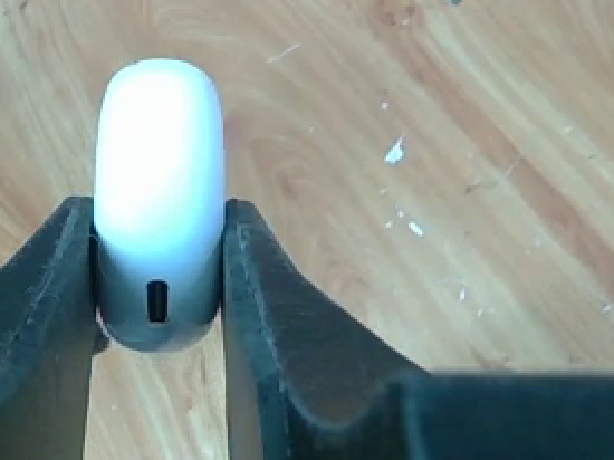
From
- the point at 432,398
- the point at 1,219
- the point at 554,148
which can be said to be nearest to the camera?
the point at 432,398

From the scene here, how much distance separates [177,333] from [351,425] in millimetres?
88

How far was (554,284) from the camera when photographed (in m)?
0.395

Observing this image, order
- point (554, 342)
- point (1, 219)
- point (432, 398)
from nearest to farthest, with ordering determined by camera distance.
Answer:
point (432, 398) → point (554, 342) → point (1, 219)

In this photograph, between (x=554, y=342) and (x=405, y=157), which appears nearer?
(x=554, y=342)

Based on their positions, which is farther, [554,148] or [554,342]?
[554,148]

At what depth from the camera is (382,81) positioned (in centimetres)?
45.9

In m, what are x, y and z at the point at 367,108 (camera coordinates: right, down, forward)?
(0.031, -0.064, 0.455)

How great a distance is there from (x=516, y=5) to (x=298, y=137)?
13.1cm

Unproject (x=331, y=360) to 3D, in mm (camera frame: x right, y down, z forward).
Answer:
(2, 12, 85)

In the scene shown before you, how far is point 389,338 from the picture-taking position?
1.345 feet

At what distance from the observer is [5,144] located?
0.531 m

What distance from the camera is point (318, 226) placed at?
44.1 cm

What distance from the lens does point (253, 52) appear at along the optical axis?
493mm

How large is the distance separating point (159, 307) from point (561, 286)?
11.68 inches

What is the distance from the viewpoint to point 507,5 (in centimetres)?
45.0

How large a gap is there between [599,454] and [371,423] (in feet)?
0.038

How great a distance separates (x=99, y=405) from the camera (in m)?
0.444

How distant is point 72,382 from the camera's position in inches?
4.48

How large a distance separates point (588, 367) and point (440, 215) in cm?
9.1

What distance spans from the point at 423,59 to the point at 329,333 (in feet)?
1.245

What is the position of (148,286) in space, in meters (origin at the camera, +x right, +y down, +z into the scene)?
(-0.023, 0.008, 0.125)
